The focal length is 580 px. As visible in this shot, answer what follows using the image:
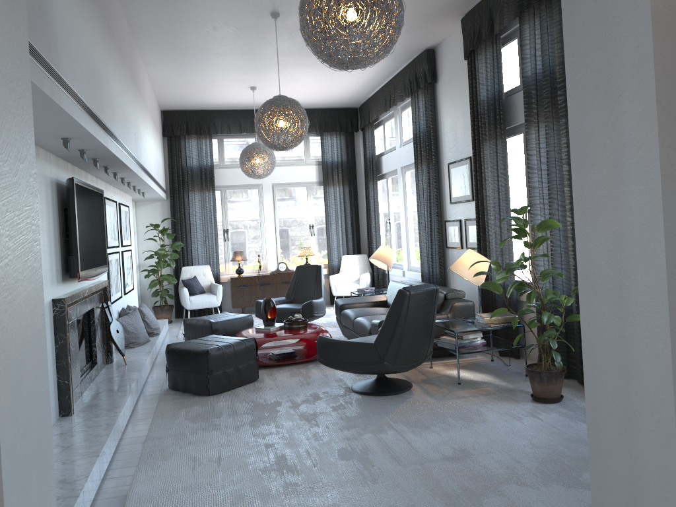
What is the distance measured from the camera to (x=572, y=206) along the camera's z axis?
14.1ft

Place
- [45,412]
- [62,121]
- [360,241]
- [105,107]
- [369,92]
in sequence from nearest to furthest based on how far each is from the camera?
[45,412]
[62,121]
[105,107]
[369,92]
[360,241]

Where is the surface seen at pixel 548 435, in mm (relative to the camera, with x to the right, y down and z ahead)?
(1200, 1172, 3338)

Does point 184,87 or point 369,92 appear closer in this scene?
point 184,87

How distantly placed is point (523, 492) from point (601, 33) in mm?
2110

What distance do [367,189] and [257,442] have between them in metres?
6.53

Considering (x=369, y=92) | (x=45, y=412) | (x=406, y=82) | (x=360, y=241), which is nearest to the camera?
(x=45, y=412)

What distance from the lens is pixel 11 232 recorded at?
105 centimetres

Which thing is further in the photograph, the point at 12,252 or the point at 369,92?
the point at 369,92

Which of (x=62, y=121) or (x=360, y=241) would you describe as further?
(x=360, y=241)

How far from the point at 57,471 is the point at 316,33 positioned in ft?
8.05

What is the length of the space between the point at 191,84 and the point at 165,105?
4.35 feet

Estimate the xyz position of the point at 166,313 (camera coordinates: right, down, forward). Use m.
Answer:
(-2.55, 1.24, 8.72)

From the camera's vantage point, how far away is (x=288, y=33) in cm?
604

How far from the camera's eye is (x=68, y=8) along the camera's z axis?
294 cm

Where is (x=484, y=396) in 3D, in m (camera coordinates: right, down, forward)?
(1.04, 1.18, 4.16)

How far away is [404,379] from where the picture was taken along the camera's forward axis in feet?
15.6

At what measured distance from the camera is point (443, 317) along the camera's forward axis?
524cm

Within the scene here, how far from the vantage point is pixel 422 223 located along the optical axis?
23.8 ft

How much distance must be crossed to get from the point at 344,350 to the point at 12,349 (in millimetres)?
3384

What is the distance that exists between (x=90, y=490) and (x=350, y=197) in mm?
7429

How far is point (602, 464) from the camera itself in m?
1.45

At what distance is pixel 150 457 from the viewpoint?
3.39 metres
